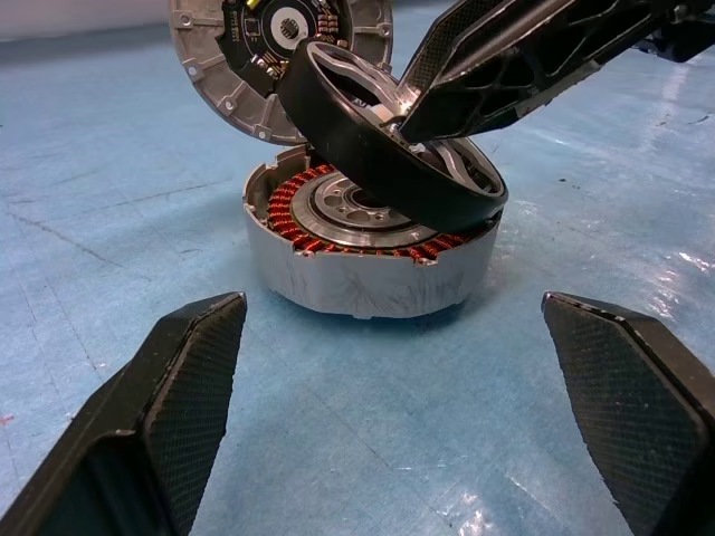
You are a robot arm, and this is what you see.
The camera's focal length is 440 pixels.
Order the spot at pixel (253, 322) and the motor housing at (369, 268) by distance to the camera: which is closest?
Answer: The motor housing at (369, 268) is nearer the lens.
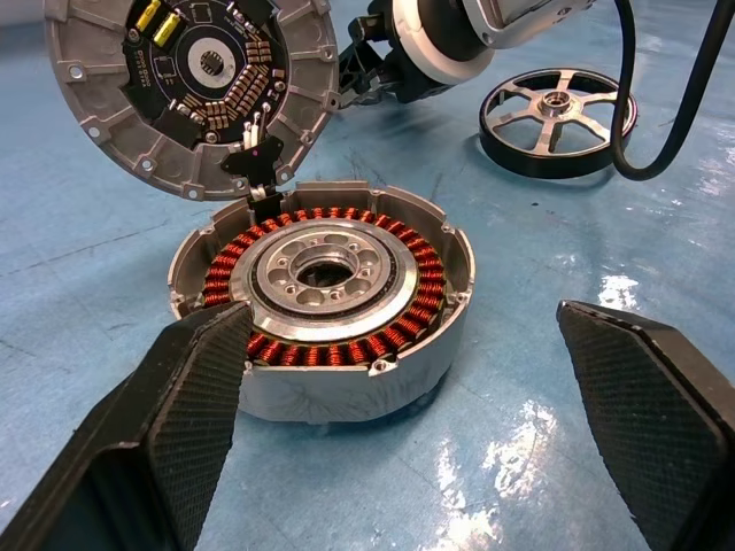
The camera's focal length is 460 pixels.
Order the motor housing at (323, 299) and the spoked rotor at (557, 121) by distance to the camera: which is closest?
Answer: The motor housing is nearer the lens.
